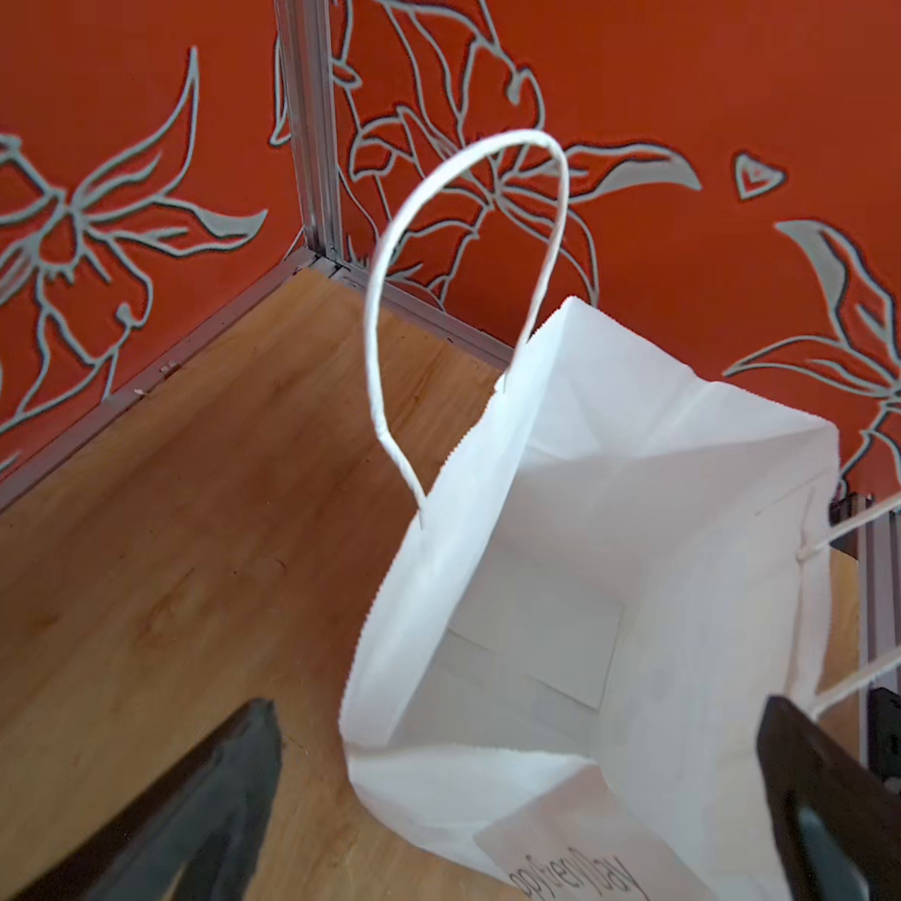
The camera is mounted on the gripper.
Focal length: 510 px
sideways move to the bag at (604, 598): right: 3.2 inches
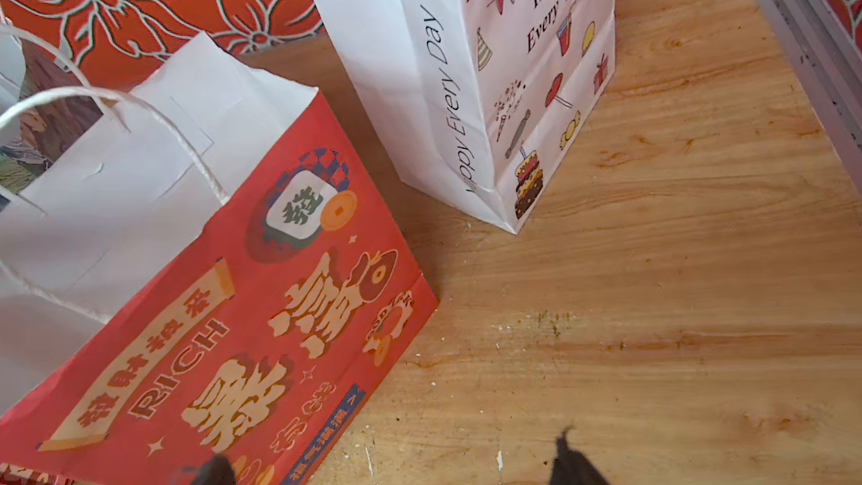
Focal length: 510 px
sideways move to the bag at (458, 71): right: 1.5 inches
